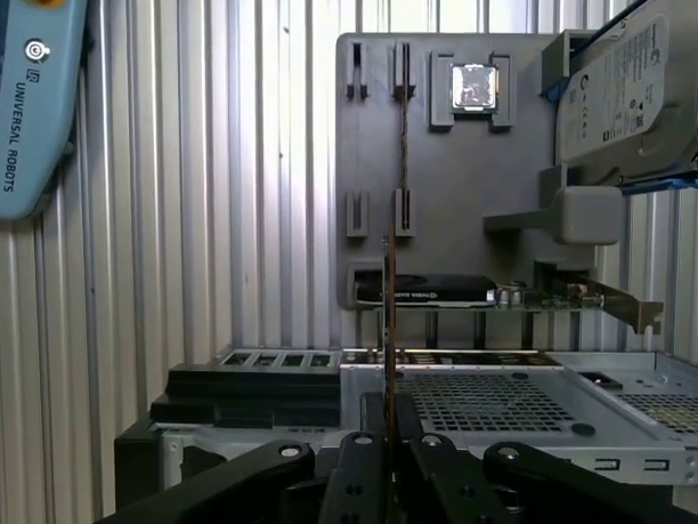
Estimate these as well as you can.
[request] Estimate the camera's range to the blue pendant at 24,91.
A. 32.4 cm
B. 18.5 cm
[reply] A
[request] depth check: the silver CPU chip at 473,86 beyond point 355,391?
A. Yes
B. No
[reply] A
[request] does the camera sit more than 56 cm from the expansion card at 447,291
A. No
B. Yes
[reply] A
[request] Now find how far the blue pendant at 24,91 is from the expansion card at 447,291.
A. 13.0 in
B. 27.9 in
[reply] A
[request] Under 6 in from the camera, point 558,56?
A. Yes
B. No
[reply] B
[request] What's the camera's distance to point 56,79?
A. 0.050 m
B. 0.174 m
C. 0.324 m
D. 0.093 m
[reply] C
